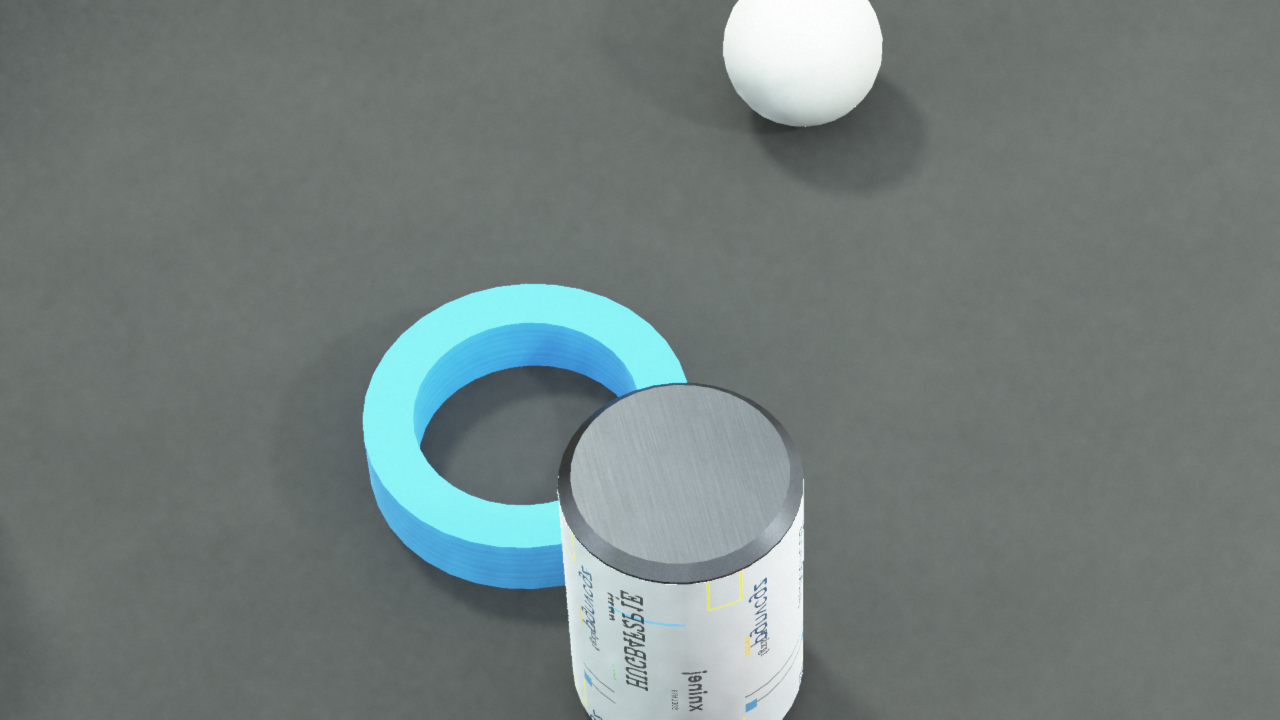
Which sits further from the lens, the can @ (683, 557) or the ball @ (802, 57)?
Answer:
That would be the ball.
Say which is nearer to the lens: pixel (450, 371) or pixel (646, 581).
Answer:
That would be pixel (646, 581).
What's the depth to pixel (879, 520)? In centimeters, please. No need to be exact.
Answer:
Roughly 123 centimetres.
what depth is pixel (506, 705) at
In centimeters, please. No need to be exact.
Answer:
About 119 centimetres from the camera.
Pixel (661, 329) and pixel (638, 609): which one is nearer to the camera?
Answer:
The nearer one is pixel (638, 609).
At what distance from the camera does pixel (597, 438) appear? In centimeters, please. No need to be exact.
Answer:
Its depth is about 112 centimetres.
